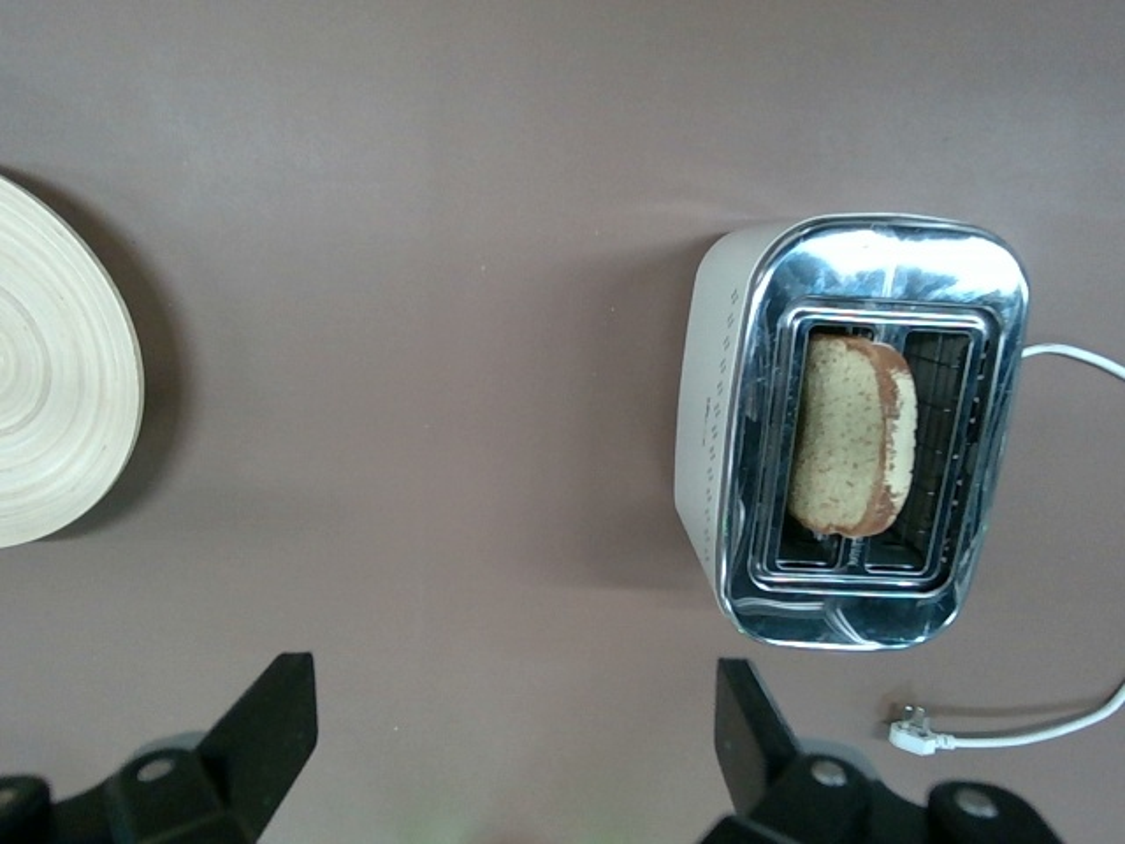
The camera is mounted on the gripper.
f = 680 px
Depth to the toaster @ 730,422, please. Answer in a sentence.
The distance between the lens and the toaster @ 730,422 is 375 millimetres.
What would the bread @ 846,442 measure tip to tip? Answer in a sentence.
The estimated length of the bread @ 846,442 is 102 millimetres.
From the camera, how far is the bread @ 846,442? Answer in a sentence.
The distance between the lens and the bread @ 846,442 is 349 millimetres.
